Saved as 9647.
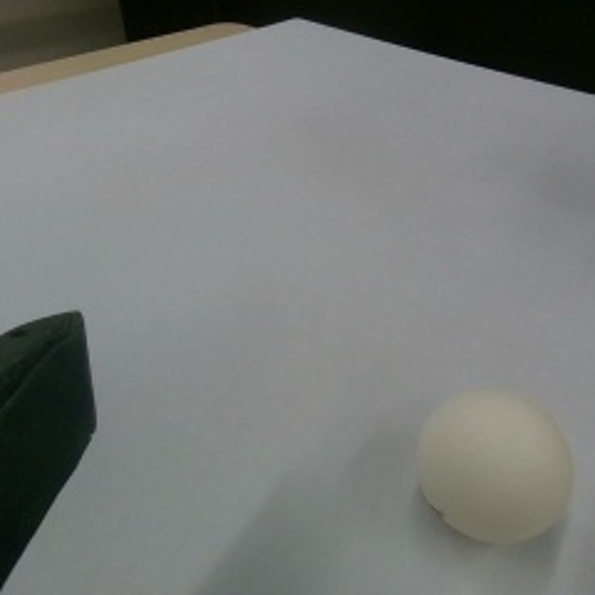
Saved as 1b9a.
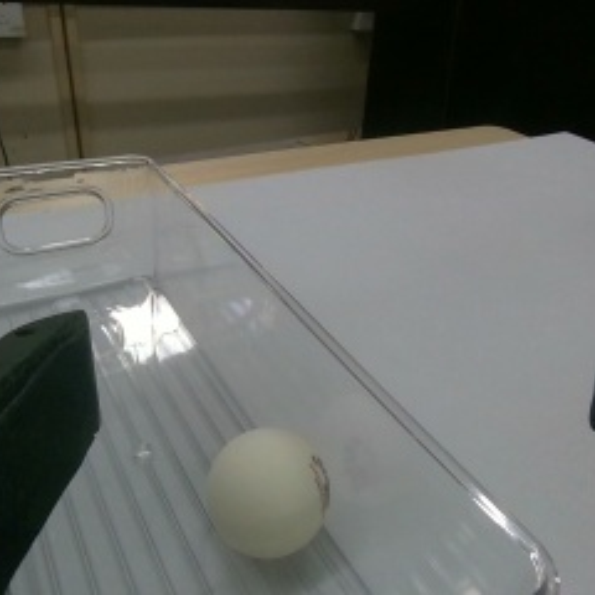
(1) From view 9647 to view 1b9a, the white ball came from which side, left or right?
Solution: right
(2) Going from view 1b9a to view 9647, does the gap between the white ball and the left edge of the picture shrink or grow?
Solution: grow
